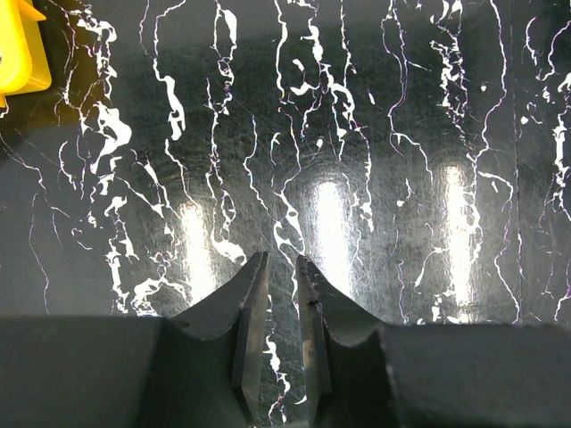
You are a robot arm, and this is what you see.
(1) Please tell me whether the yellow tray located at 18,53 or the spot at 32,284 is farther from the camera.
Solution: The spot at 32,284, it's more distant.
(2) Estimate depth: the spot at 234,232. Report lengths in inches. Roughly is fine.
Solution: I'd say 12 in.
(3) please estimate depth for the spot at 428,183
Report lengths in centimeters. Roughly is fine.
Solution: Around 31 cm.
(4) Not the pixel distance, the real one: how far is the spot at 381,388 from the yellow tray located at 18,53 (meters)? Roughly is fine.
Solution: About 0.29 m, straight-line.
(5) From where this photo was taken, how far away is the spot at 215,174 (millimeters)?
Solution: 298 mm from the camera.
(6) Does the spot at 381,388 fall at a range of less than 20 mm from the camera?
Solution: no
